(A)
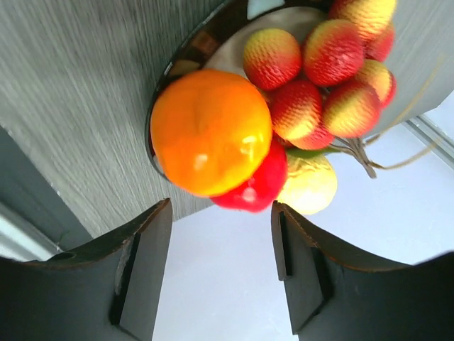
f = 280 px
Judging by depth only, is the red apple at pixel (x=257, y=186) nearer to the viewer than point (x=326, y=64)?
No.
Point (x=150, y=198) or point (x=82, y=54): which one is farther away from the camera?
Point (x=150, y=198).
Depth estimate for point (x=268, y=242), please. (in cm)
43.7 centimetres.
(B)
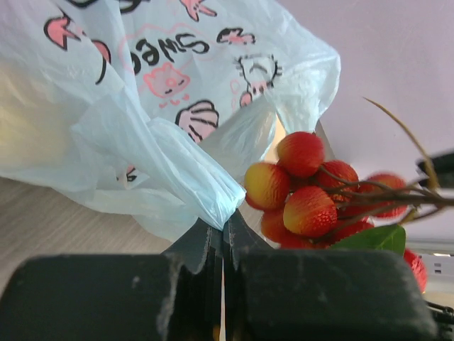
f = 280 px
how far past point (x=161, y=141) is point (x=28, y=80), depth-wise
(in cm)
4.8 centimetres.
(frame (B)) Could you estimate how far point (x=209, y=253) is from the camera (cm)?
8.2 centimetres.
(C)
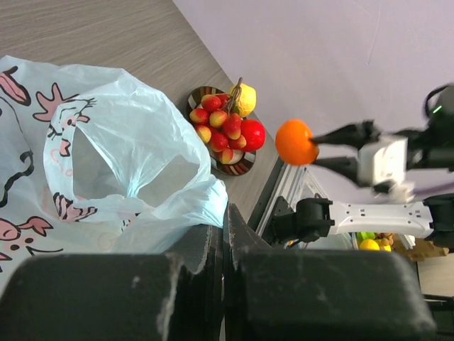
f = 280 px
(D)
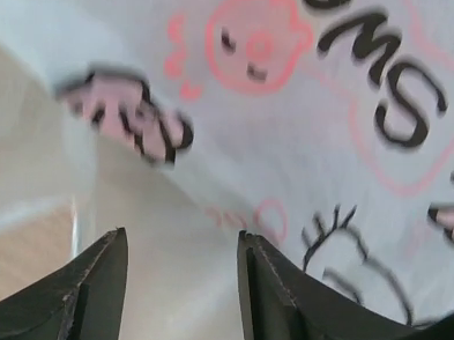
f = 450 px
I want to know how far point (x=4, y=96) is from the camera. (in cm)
26.0 centimetres.
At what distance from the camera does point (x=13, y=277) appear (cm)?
27.2 centimetres.
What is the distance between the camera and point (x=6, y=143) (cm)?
26.2 centimetres.
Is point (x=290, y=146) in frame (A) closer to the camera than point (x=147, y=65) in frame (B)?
No.
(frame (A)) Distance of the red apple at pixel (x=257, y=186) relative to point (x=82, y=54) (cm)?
14.8 centimetres.
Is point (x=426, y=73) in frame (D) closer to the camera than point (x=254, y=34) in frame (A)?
No.
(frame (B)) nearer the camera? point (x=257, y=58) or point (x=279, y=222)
Point (x=279, y=222).
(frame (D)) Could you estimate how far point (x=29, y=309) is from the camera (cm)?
7.6 centimetres.
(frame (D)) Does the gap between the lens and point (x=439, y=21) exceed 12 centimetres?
Yes.
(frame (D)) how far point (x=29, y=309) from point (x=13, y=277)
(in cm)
22.4 centimetres.
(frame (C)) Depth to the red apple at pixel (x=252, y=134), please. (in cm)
62.2 centimetres.
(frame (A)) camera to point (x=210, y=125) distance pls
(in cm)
14.6 centimetres.
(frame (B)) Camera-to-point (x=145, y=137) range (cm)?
12.0 centimetres.
